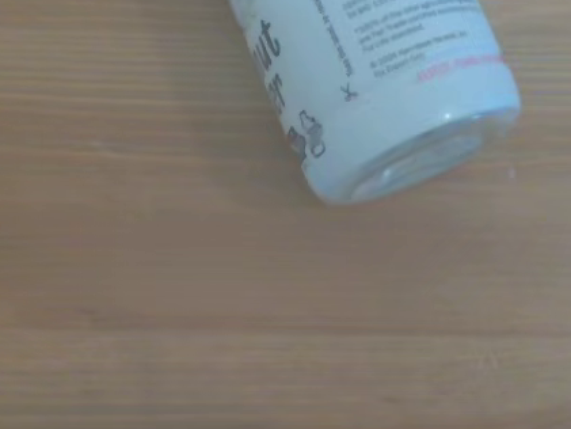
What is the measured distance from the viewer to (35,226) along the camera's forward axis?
0.845ft

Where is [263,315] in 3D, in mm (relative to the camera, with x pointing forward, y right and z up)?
(249, -6, -30)

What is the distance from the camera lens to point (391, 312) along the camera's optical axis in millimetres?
247

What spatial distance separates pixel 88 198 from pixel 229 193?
0.043 metres

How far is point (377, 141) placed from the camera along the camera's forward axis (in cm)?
20.7

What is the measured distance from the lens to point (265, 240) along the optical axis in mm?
253

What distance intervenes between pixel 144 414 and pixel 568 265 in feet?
0.435

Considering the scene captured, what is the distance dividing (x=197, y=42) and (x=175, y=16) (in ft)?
0.036

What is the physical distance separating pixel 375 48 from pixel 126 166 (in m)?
0.092

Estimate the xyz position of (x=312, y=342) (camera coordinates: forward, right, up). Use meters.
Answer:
(0.247, 0.008, -0.038)

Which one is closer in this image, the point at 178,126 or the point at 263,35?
the point at 263,35

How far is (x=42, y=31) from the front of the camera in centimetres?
26.7

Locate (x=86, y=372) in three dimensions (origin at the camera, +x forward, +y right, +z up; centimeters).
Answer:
(25.0, -5.8, -4.6)

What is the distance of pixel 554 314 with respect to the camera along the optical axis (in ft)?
0.800

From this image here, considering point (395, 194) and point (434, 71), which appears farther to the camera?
point (395, 194)

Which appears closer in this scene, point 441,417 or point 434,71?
point 434,71

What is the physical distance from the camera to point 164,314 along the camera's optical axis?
9.89 inches

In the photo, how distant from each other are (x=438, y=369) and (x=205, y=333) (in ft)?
0.228

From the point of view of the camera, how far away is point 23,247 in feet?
0.843

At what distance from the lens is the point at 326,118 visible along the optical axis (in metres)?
0.213

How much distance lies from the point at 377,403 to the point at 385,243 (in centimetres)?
4.7
